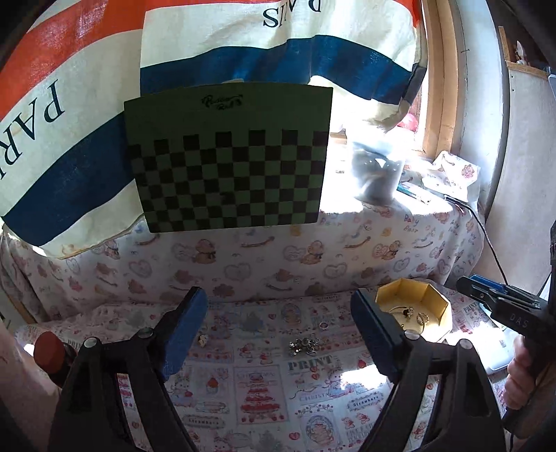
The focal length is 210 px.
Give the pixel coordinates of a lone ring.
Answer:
(324, 325)

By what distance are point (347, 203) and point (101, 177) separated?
0.879ft

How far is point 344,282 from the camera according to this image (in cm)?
30.5

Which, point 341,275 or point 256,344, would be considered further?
point 341,275

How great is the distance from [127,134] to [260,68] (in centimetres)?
16.0

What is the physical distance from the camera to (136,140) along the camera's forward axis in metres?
0.14

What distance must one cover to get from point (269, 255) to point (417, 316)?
24.2cm

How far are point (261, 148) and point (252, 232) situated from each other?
99 millimetres

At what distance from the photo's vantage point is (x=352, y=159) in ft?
0.82

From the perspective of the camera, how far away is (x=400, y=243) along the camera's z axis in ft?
0.93

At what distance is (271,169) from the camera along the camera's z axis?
6.85 inches

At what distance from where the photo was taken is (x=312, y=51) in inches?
6.63

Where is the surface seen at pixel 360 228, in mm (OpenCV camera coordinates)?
(105, -4, 255)

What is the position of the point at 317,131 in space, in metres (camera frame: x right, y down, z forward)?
(0.033, -0.082, 0.160)

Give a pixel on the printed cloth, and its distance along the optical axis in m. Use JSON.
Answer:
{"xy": [264, 393], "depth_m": 0.183}

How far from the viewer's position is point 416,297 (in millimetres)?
278

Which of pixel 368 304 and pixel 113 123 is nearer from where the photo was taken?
pixel 368 304

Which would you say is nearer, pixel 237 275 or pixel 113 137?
pixel 113 137

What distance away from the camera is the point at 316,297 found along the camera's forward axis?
0.30m
